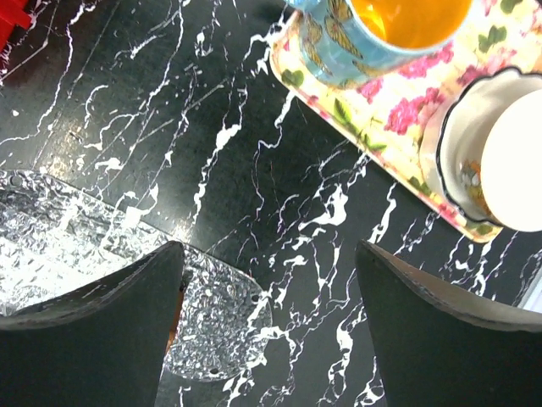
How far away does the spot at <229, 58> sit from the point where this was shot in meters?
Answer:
Depth: 0.29 metres.
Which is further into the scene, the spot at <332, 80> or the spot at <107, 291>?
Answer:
The spot at <332, 80> lies farther out.
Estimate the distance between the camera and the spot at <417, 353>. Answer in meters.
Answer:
0.09 metres, roughly.
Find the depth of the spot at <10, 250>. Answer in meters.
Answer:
It's 0.28 metres away.
